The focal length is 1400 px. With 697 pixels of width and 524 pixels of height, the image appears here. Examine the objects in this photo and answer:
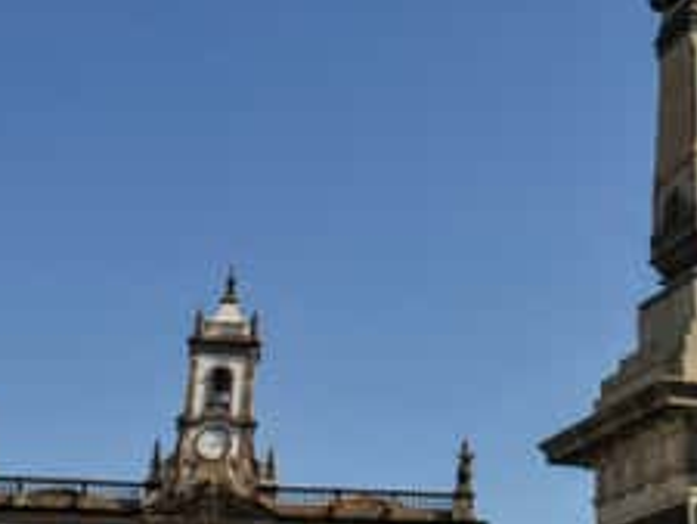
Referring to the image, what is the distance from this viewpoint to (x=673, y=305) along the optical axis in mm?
10956

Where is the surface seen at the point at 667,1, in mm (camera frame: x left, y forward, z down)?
(-2857, 12236, -2335)

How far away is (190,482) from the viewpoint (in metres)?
47.9

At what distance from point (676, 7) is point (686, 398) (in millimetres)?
3967

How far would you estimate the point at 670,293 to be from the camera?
11.1 meters

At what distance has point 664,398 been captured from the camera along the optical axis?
31.6ft

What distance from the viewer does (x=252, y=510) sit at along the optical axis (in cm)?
4758

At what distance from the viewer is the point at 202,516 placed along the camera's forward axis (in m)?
47.5

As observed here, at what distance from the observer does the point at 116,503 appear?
157ft

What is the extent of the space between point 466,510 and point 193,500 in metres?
8.99

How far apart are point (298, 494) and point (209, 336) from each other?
6303 millimetres

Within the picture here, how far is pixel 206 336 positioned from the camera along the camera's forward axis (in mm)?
50033

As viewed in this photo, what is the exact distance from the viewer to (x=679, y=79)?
11.7 metres

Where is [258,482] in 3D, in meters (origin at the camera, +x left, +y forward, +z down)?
(2.89, 48.35, 7.30)

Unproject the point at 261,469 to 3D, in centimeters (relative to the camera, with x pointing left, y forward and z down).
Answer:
(280, 4853, 692)
